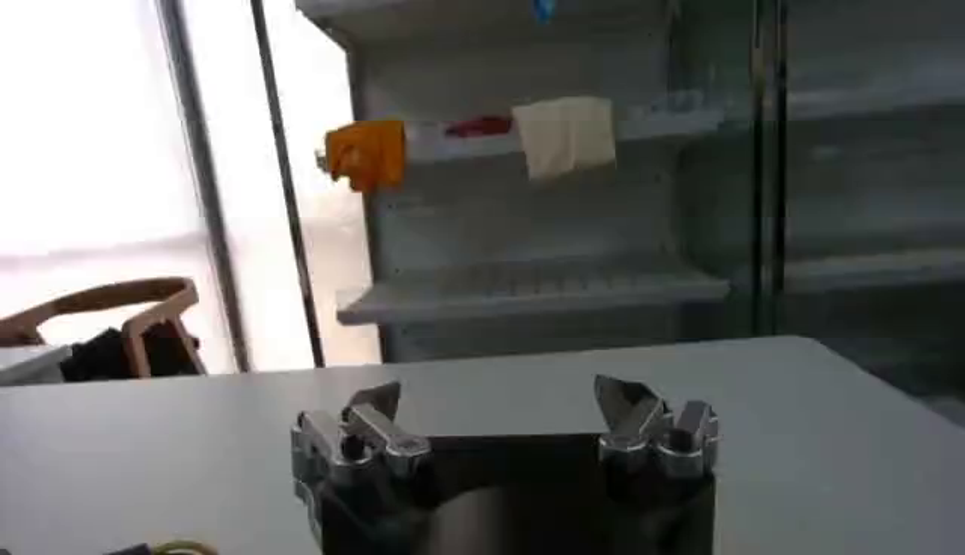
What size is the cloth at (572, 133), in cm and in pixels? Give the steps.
Real size ≈ 19.4 cm
Opposite edges: (522, 145), (612, 125)
Size in pixels = √((612 - 522)² + (145 - 125)²) = 92 px
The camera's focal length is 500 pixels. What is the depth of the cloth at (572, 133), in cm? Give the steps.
Depth = focal length × real size / size in pixels = 500 × 19.4 / 92 = 105.4 cm
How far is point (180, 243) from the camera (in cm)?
193.1
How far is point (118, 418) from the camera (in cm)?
56.1
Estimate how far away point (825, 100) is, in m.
1.04
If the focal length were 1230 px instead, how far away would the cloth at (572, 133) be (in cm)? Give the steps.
Depth = focal length × real size / size in pixels = 1230 × 19.4 / 92 = 259.4 cm
